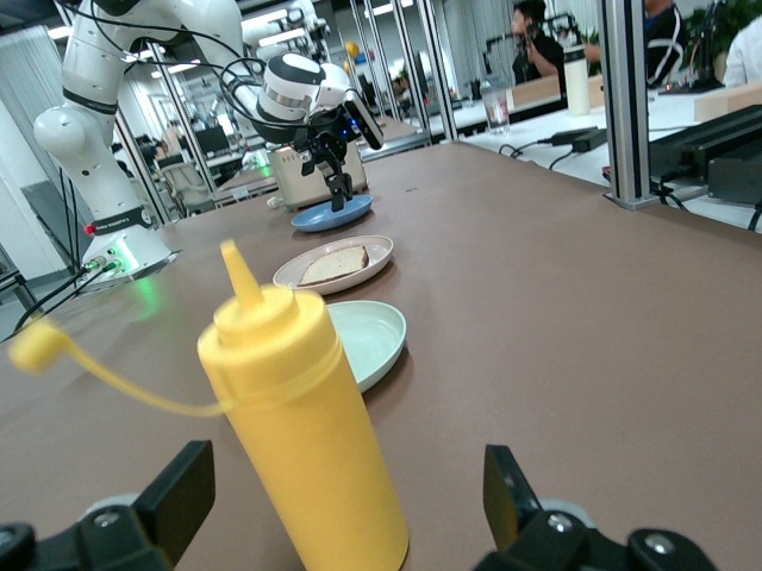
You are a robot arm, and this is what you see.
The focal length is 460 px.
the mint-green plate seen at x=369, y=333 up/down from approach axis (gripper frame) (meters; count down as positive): +0.030
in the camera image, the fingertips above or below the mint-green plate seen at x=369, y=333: below
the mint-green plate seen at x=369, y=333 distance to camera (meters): 0.507
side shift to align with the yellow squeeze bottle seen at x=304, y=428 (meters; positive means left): +0.024
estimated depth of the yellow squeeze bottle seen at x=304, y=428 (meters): 0.204
